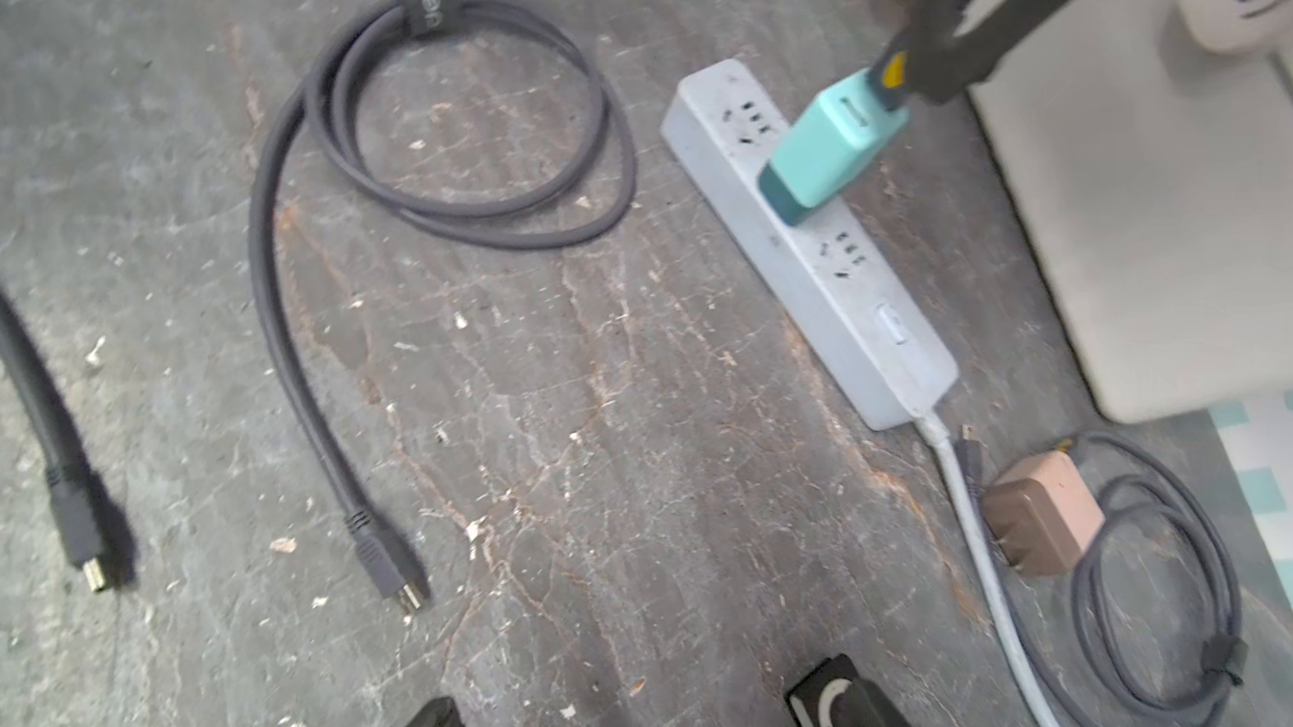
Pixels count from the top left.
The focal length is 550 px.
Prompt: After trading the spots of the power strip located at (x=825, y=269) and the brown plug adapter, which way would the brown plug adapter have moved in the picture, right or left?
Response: left

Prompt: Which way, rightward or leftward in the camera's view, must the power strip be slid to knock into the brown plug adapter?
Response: rightward

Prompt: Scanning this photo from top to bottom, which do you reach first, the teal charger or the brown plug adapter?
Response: the teal charger

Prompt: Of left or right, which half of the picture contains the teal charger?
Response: right

